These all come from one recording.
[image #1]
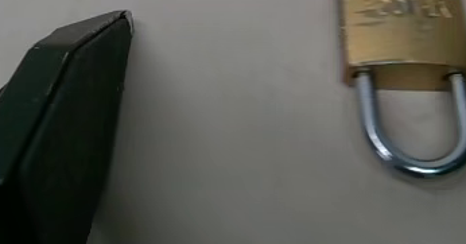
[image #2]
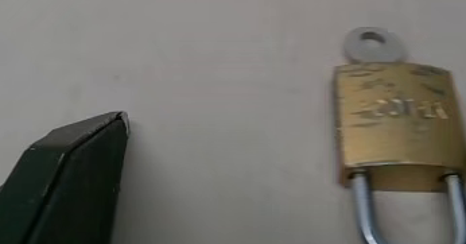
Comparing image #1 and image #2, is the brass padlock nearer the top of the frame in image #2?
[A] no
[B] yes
[A]
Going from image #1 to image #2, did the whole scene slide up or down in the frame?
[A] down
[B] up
[A]
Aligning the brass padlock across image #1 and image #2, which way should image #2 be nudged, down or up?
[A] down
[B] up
[B]
